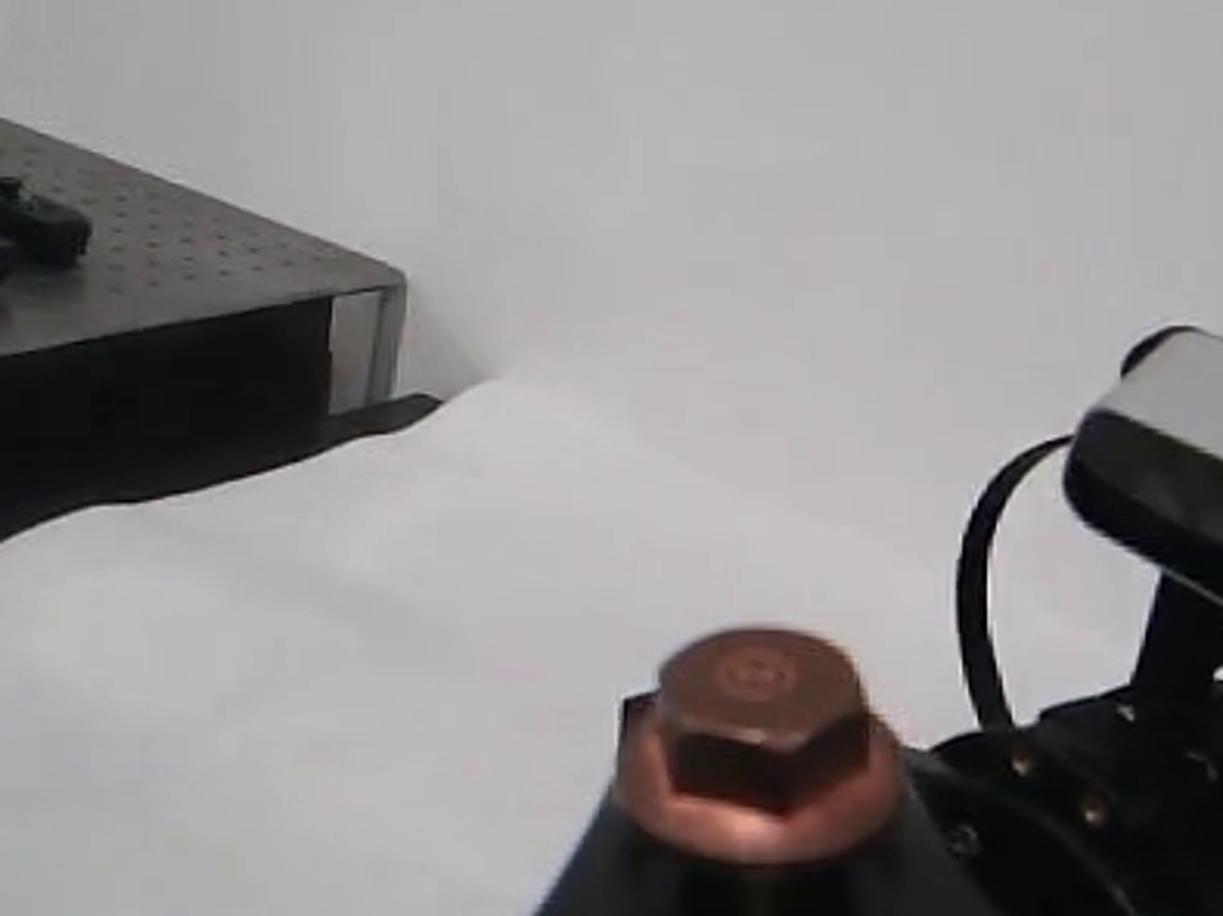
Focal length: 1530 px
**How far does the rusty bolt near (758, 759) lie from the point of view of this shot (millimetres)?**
98 mm

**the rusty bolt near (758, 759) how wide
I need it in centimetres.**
2 cm

